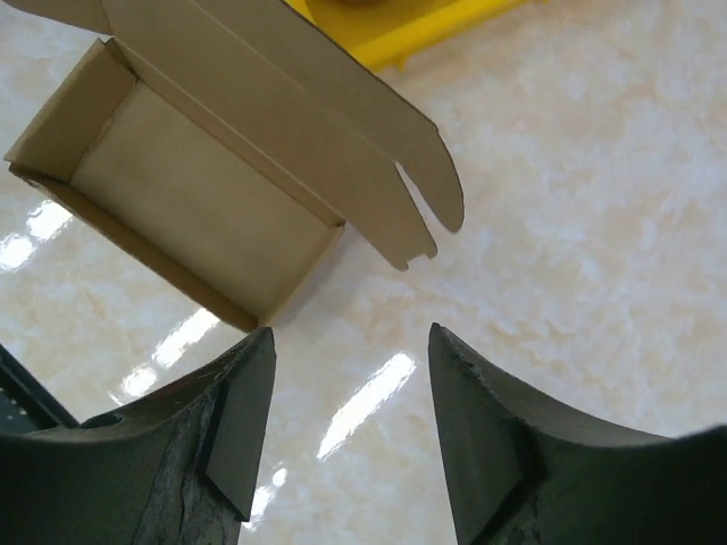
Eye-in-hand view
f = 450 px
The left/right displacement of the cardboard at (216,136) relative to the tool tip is four inches left.
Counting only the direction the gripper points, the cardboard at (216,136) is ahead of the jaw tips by eight inches.
